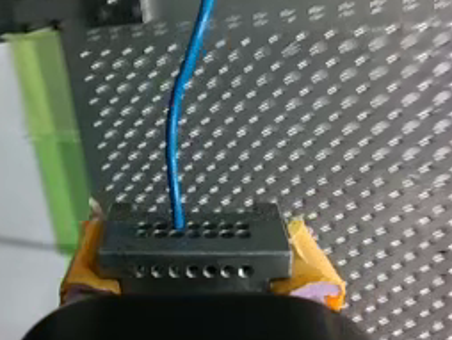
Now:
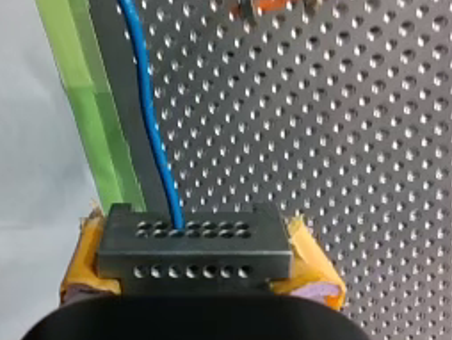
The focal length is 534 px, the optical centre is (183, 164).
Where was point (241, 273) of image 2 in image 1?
moved
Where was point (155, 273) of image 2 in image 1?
moved
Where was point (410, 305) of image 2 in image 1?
out of view
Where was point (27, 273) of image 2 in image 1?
out of view
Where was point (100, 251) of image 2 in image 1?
on the gripper
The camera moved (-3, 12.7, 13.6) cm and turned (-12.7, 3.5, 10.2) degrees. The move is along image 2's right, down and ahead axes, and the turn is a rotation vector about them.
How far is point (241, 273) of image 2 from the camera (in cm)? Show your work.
Match in image 1: it moved, so can't triangulate
Depth by eye ≈ 11.2 cm
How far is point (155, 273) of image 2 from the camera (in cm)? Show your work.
Match in image 1: it moved, so can't triangulate
Depth by eye ≈ 11.1 cm
